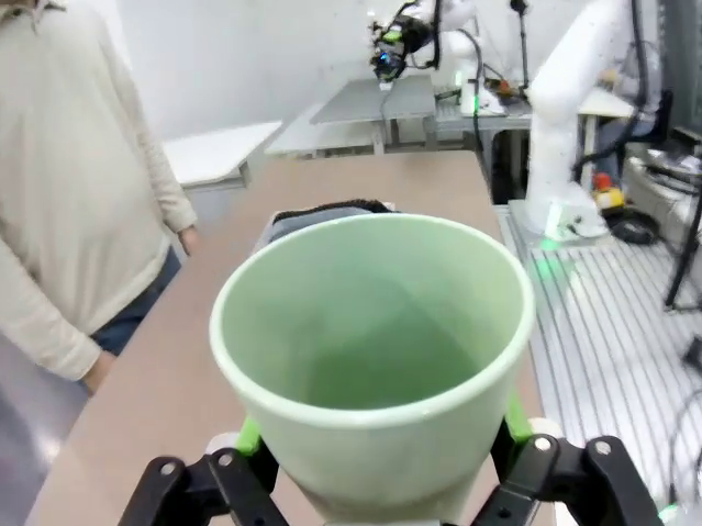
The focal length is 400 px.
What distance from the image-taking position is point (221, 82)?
2720 millimetres

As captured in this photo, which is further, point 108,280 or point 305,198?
point 305,198

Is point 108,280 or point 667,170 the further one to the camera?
point 667,170

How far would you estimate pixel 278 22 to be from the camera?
2.97m

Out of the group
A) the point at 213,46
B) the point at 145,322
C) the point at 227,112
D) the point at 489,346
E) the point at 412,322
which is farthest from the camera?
the point at 227,112

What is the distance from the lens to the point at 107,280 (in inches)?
23.85

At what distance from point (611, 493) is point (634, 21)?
80.9cm

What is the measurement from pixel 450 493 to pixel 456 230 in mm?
74

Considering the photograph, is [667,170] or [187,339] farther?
[667,170]

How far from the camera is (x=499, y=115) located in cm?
176.9

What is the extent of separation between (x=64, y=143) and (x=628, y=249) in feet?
3.79

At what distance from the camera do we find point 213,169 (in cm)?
123.0

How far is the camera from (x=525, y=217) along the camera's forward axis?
0.91 meters

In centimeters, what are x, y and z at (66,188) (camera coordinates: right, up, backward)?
(-44.2, 11.8, -50.1)

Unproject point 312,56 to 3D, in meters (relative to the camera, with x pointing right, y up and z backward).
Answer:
(-0.335, 1.801, -3.149)

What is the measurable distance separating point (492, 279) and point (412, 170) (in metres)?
0.87

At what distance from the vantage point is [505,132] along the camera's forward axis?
88.31 inches

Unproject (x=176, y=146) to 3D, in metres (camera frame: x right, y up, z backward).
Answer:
(-0.780, 0.523, -1.616)

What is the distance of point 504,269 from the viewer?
0.10 m

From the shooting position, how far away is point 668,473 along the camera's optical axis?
0.37m

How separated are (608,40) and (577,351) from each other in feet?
1.91

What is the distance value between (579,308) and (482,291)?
69.2 cm

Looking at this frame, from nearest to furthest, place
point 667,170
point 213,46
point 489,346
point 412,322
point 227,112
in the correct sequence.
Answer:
1. point 489,346
2. point 412,322
3. point 667,170
4. point 213,46
5. point 227,112
